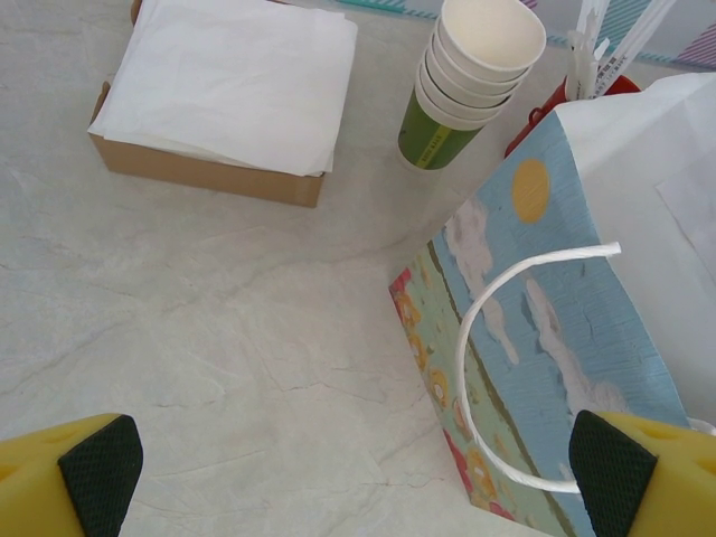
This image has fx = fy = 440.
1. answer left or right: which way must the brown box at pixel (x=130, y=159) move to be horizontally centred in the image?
right
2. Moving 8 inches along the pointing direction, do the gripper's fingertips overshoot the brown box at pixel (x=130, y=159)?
no
